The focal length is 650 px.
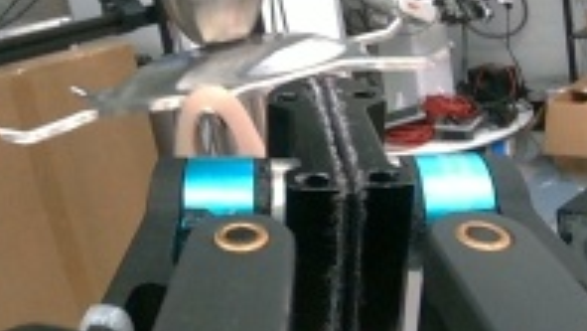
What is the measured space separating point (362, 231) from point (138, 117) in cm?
199.7

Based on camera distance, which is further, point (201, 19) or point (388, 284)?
point (201, 19)

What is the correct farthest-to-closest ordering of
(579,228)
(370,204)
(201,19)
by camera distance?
(579,228) > (201,19) > (370,204)

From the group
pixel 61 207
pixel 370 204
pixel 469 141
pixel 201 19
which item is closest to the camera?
pixel 370 204

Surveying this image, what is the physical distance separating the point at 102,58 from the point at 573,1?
2.20 metres

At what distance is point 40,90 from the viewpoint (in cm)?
181.0

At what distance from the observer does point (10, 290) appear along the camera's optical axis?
1.84 metres

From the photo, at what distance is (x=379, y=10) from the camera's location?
274.1cm

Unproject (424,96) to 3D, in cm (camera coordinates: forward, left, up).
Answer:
(303.7, -60.4, 32.3)

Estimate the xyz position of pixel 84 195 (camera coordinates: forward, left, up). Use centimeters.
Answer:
(193.3, 63.0, -8.9)

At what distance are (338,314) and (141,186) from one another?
2.02 metres

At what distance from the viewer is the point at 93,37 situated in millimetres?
1189

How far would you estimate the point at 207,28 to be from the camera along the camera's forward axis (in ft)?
0.62

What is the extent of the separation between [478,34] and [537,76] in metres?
0.37

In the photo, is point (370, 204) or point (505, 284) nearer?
point (505, 284)

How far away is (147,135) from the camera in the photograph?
2043 millimetres

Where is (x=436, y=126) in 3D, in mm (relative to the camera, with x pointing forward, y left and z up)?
(2913, -629, 176)

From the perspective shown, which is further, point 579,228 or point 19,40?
point 579,228

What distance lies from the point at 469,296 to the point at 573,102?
107.66 inches

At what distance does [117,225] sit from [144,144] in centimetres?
26.4

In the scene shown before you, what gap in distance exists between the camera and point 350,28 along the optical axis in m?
2.88

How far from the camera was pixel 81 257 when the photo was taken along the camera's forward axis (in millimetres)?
1959

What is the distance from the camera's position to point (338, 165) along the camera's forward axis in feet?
0.30
